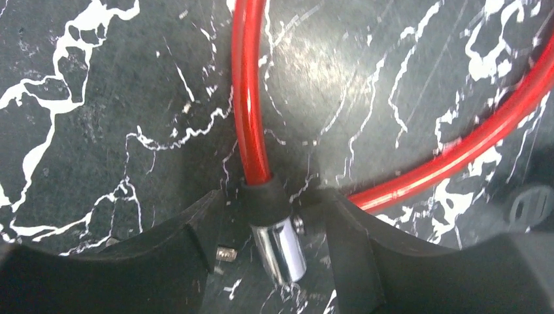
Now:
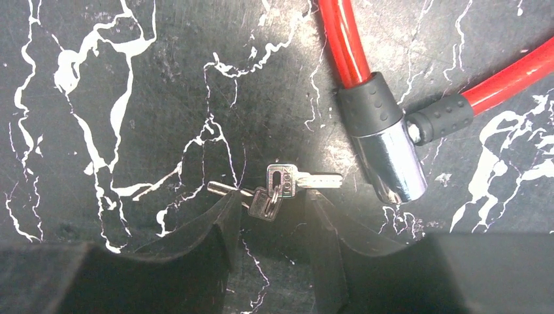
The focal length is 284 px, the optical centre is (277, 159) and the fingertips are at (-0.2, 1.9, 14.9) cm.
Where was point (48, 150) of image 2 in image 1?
out of view
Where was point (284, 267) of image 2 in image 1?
out of view
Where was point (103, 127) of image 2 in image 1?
[13, 170]
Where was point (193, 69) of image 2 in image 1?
[116, 135]
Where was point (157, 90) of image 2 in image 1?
[76, 147]
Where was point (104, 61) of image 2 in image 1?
[26, 111]
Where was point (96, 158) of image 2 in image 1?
[1, 196]
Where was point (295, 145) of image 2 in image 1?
[202, 215]
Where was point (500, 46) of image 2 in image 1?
[381, 166]
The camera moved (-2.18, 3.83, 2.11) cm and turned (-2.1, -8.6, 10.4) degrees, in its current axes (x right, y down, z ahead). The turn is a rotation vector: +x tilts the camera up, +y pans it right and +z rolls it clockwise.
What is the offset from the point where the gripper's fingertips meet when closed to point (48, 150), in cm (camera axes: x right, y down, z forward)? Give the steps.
Same point in image 1: out of view, so can't triangulate
Estimated depth ≈ 14.6 cm
Right of the camera = (x − centre x) × depth ÷ focal length = (48 − 277) × 14.6 ÷ 284 = -11.8 cm
Down from the camera = (y − centre y) × depth ÷ focal length = (150 − 159) × 14.6 ÷ 284 = -0.5 cm
From the fingertips = (right, down, depth) − fingertips = (-11.8, -0.5, 14.6) − (-0.2, 1.9, 14.9) = (-11.6, -2.4, -0.3) cm
Would the fingertips close on that exact spot? no
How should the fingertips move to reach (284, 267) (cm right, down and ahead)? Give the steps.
Same point in image 1: out of view, so can't triangulate
Estimated depth ≈ 17.2 cm
Right of the camera = (x − centre x) × depth ÷ focal length = (284 − 277) × 17.2 ÷ 284 = 0.4 cm
Down from the camera = (y − centre y) × depth ÷ focal length = (267 − 159) × 17.2 ÷ 284 = 6.5 cm
From the fingertips = (right, down, depth) − fingertips = (0.4, 6.5, 17.2) − (-0.2, 1.9, 14.9) = (0.6, 4.6, 2.3) cm
Would the fingertips close on that exact spot? no
